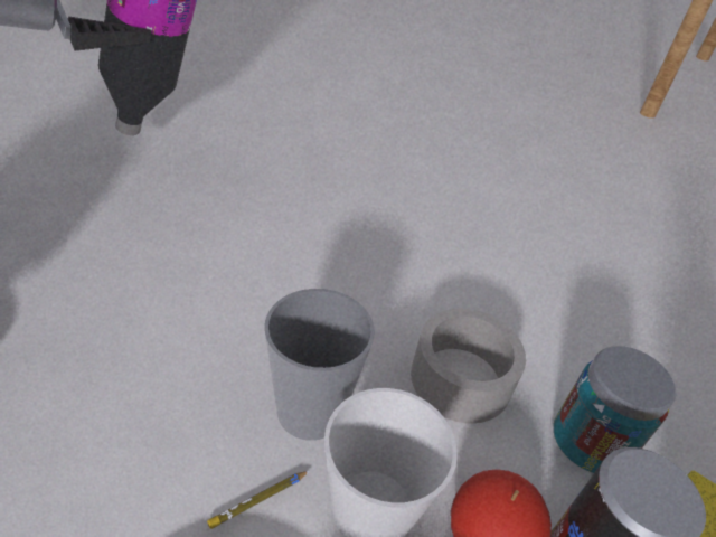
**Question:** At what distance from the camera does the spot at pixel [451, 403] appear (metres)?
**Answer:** roughly 0.535 m

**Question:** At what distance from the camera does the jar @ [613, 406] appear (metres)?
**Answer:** roughly 0.472 m

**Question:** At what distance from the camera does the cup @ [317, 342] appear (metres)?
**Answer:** roughly 0.526 m

